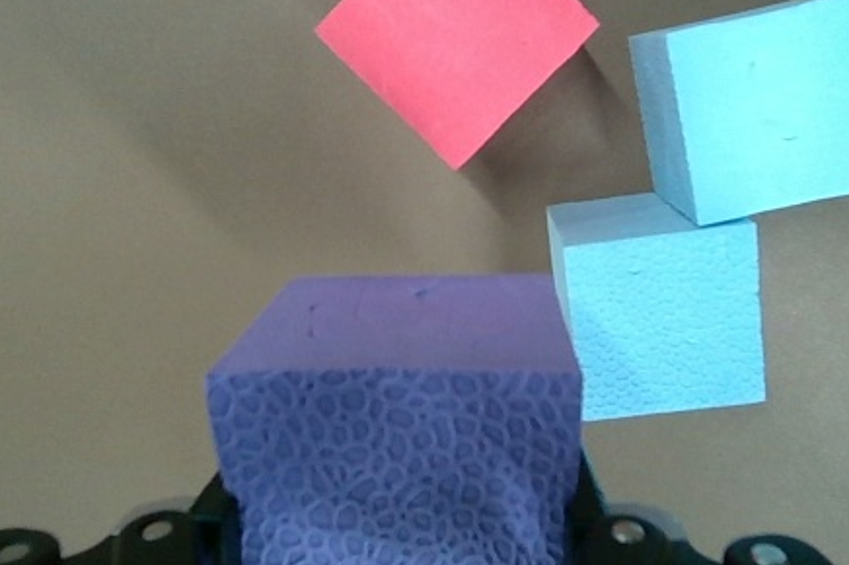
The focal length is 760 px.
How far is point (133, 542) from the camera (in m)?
0.111
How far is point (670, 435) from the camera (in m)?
0.309
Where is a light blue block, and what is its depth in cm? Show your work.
Location: (762, 102)
Edges: (747, 13), (788, 205)
Size in the image = √((788 − 747)² + (205 − 13)²) = 196 px
True size ≈ 5.9 cm
Distance from the camera = focal length × true size ÷ size in the image = 760 × 5.9 ÷ 196 = 22.9 cm
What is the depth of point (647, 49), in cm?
25.3
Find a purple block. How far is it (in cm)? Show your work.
Location: (396, 414)
Edges: (221, 468), (577, 468)
Size in the image = 577 − 221 = 356 px
True size ≈ 5.9 cm
Distance from the camera = focal length × true size ÷ size in the image = 760 × 5.9 ÷ 356 = 12.6 cm
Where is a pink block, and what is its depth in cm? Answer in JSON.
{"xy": [460, 24], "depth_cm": 22.3}
